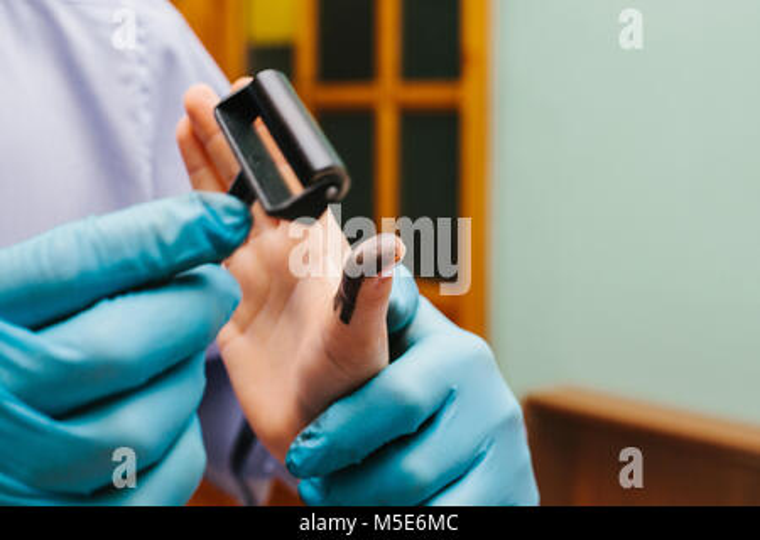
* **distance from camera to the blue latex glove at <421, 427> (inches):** 21
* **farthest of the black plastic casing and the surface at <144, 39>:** surface at <144, 39>
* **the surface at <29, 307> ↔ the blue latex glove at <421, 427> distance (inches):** 8
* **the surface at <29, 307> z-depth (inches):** 18
